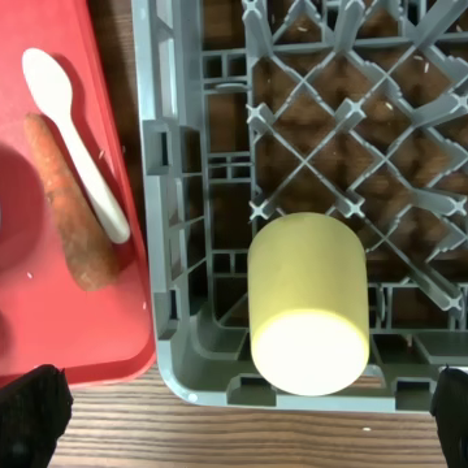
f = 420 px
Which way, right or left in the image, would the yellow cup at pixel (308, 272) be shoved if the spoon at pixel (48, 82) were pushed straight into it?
Right

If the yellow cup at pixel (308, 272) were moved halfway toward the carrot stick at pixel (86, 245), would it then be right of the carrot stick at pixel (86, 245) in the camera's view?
Yes

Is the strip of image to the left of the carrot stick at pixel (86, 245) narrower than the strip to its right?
Yes

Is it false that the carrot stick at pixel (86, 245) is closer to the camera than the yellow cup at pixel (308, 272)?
Yes

